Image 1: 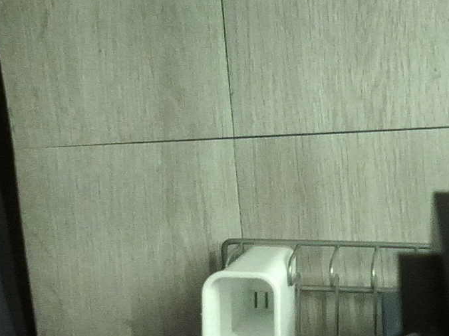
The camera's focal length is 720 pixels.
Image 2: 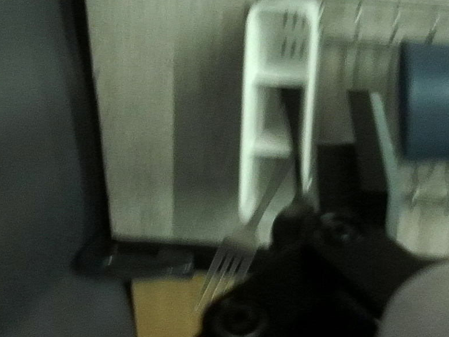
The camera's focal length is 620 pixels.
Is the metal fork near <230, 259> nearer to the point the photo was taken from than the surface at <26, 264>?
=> Yes
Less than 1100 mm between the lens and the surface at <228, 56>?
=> Yes
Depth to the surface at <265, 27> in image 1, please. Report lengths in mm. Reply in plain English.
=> The camera is 490 mm from the surface at <265, 27> in image 1.
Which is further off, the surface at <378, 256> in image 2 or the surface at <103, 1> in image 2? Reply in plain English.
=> The surface at <103, 1> in image 2 is further away.
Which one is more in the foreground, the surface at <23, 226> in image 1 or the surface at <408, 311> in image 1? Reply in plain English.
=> The surface at <408, 311> in image 1 is closer.
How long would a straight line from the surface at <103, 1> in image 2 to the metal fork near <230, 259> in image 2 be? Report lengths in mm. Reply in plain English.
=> That's roughly 243 mm.
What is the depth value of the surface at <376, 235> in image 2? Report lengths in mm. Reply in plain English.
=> Roughly 103 mm from the viewpoint.
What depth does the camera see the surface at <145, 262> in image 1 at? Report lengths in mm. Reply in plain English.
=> Approximately 530 mm.
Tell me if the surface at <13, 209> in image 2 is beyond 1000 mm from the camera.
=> No
